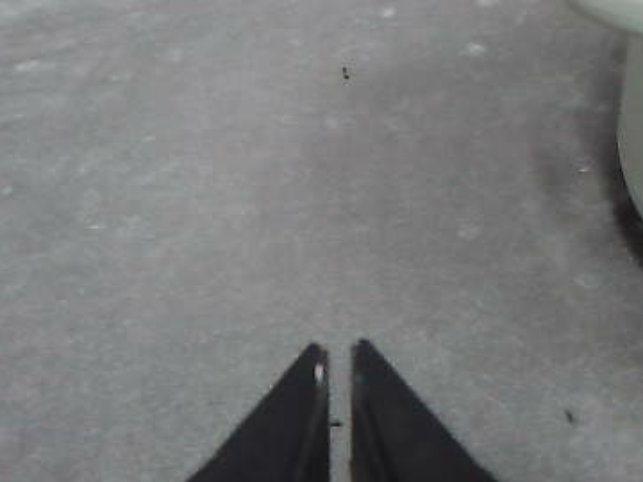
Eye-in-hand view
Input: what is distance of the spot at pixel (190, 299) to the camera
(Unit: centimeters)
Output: 32.7 cm
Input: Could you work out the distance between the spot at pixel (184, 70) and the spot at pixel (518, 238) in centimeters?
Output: 26.4 cm
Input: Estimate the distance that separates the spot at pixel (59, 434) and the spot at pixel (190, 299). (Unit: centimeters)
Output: 7.0 cm
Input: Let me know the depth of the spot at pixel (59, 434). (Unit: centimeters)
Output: 28.2 cm
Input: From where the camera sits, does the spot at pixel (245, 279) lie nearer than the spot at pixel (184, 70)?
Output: yep
